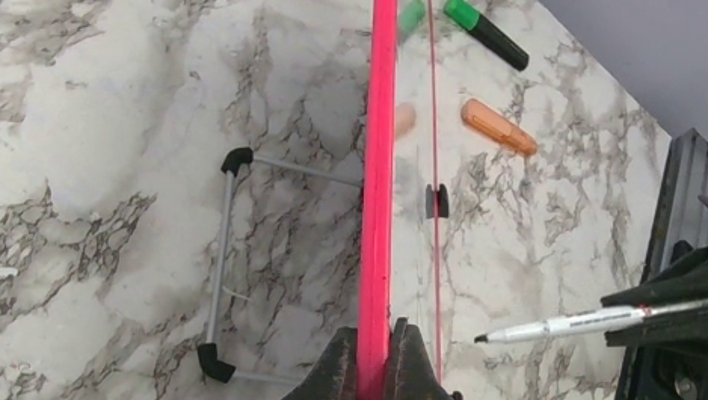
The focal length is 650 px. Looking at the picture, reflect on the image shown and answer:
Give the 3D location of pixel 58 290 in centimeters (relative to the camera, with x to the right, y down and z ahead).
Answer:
(-15.3, 4.8, 34.8)

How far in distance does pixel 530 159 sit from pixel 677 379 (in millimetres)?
245

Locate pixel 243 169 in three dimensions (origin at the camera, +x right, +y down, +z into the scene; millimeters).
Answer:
(-72, -19, 444)

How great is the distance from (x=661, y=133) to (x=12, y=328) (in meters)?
0.738

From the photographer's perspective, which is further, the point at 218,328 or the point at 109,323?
the point at 218,328

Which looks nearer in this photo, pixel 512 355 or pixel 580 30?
pixel 512 355

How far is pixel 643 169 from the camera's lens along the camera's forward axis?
729mm

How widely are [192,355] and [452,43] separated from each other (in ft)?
1.352

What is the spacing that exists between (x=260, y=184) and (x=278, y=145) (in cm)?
3.9

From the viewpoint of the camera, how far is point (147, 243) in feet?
1.262

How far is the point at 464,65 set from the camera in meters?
0.639

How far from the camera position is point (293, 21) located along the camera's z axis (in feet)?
1.772

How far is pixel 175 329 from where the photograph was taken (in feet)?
1.208

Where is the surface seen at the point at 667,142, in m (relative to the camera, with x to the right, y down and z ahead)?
(0.391, -0.072, 0.791)

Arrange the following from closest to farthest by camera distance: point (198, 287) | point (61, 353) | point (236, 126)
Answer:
point (61, 353) → point (198, 287) → point (236, 126)

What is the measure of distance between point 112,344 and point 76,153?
11.6 cm

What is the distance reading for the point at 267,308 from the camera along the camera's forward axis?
15.85 inches

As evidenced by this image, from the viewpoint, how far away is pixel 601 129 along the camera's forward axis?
72.3cm

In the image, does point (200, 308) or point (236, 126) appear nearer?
point (200, 308)

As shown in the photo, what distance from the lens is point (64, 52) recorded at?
0.420m

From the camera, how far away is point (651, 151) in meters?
0.758

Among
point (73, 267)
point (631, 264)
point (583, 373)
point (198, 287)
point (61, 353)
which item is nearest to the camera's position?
point (61, 353)

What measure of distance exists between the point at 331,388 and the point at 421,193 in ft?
1.386
